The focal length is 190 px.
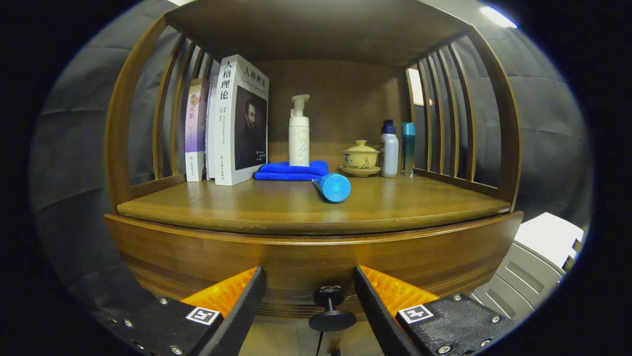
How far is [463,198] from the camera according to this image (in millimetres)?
205

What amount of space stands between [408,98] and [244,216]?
52.3 centimetres

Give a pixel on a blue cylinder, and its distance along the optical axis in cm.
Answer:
(332,186), 20.0 cm

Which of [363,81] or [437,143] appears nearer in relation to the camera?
[437,143]

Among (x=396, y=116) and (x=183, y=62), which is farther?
(x=396, y=116)

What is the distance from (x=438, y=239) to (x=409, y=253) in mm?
32

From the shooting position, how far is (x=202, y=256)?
0.129 metres

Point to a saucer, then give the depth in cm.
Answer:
[361, 172], 37.0 cm

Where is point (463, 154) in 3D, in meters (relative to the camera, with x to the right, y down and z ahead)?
(0.271, -0.052, 0.277)

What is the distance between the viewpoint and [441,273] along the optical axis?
142 millimetres

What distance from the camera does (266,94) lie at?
391 millimetres

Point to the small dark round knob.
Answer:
(331, 311)

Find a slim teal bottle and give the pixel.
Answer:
(408, 147)

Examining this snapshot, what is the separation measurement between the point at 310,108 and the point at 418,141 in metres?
0.291

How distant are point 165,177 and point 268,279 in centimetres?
27.1

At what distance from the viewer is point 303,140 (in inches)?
14.75

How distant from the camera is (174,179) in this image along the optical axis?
27.8 cm

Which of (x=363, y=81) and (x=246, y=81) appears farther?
(x=363, y=81)

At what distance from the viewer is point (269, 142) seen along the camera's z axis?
0.467 m

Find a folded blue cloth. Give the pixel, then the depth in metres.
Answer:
[290, 170], 0.341 metres

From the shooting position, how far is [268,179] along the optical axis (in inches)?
13.22

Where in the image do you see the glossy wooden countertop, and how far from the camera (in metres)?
(279,206), 0.189 metres

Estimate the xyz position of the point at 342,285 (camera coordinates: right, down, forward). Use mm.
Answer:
(24, 102, 136)
